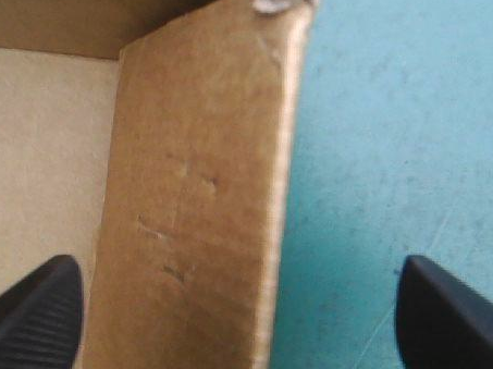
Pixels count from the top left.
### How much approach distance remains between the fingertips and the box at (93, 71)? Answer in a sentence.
The forward distance from the fingertips along the gripper's pointing direction to the box at (93, 71) is 10.7 cm.

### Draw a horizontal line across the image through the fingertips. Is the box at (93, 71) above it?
Yes.

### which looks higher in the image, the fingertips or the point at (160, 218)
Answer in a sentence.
The point at (160, 218) is higher in the image.

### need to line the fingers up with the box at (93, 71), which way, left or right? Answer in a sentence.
To line up with the box at (93, 71), the gripper must shift left.

